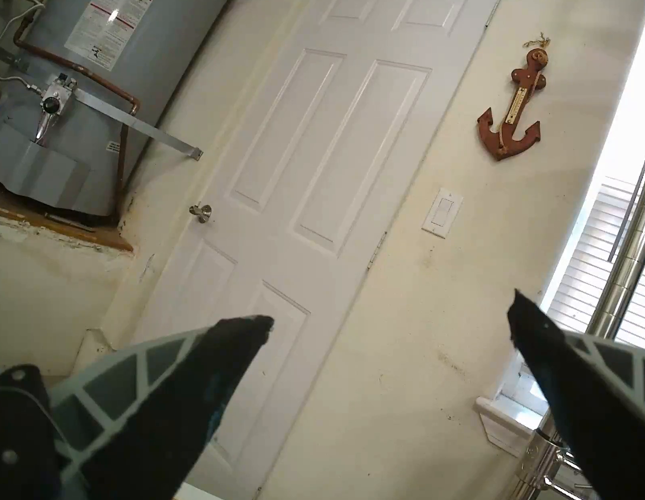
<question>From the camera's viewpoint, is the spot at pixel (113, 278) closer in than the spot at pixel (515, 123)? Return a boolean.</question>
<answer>false</answer>
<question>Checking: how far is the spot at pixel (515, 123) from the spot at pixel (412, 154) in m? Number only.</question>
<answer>0.30</answer>
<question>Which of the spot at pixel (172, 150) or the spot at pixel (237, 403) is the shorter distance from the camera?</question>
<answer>spot at pixel (237, 403)</answer>
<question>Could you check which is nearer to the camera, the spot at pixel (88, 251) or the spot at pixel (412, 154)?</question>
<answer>spot at pixel (412, 154)</answer>
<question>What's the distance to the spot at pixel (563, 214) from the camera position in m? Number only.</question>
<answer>0.78</answer>
